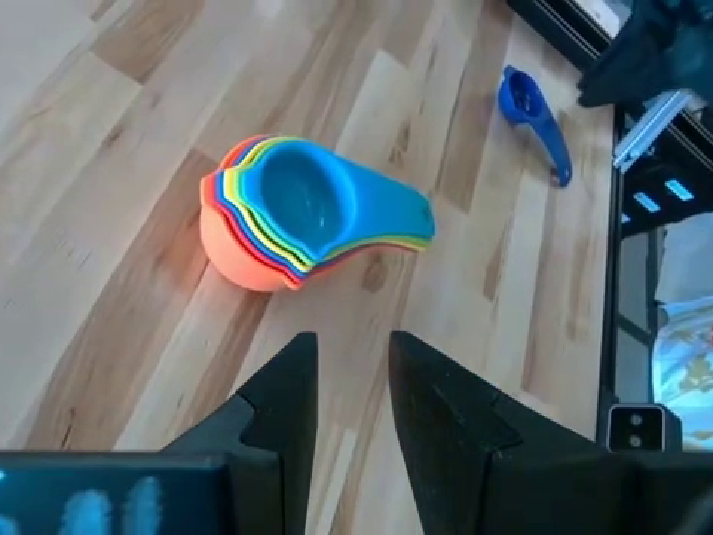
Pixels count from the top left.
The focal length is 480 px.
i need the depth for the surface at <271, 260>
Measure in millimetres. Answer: 242 mm
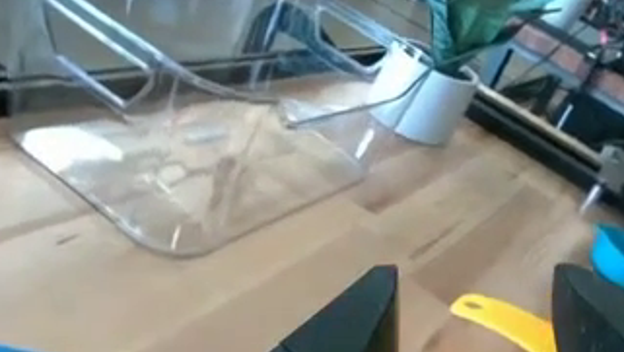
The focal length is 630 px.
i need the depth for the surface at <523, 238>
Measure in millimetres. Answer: 529 mm
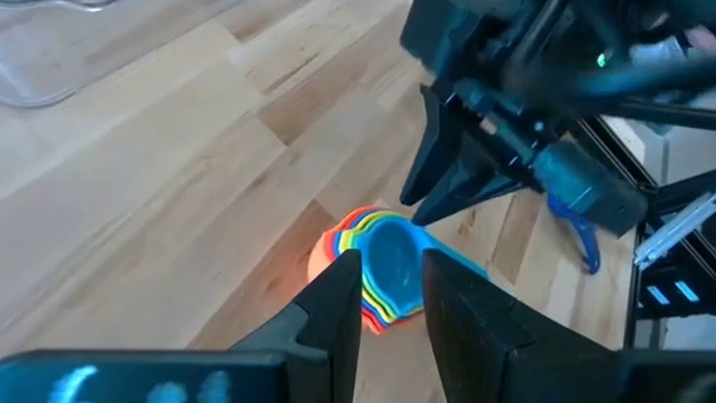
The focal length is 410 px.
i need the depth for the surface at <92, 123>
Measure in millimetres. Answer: 268 mm
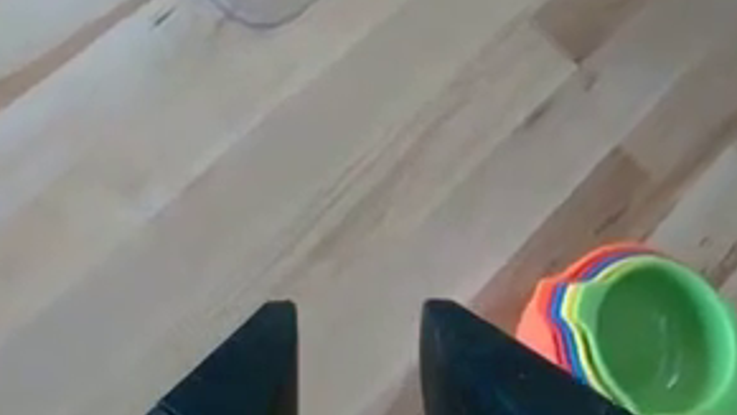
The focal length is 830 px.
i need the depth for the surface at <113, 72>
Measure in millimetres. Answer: 403 mm
